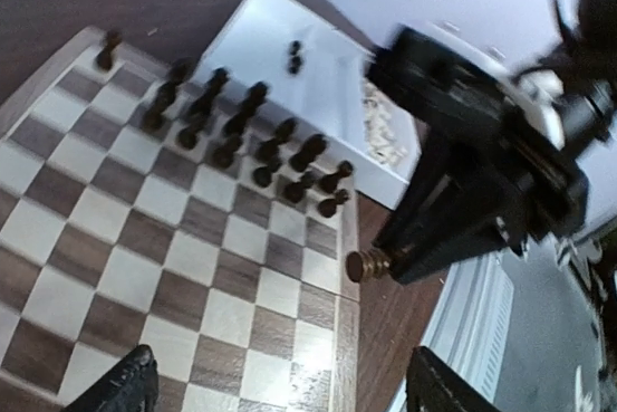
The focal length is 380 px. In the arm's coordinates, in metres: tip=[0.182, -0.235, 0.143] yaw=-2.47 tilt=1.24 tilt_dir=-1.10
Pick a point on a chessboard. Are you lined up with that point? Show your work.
Chessboard: at (79, 238)
Where the gripper would land, going straight down: (175, 405)
Error right in the image ~ -0.071 m
Error up in the image ~ 0.075 m
Image right, in the arm's axes = (cos(yaw), sin(yaw)) = (cos(-2.47), sin(-2.47)) = (-0.783, -0.622)
Image up, in the arm's axes = (-sin(yaw), cos(yaw)) = (0.622, -0.783)
Move = error right * image right + error up * image up = -0.071 * (-0.783, -0.622) + 0.075 * (0.622, -0.783) = (0.102, -0.015) m
New position = tip + move = (0.182, -0.235) + (0.102, -0.015) = (0.284, -0.250) m
Distance to move = sqrt(0.102**2 + (-0.015)**2) = 0.103 m
Lined up (within 0.02 m)? 0.103 >= 0.02, so no
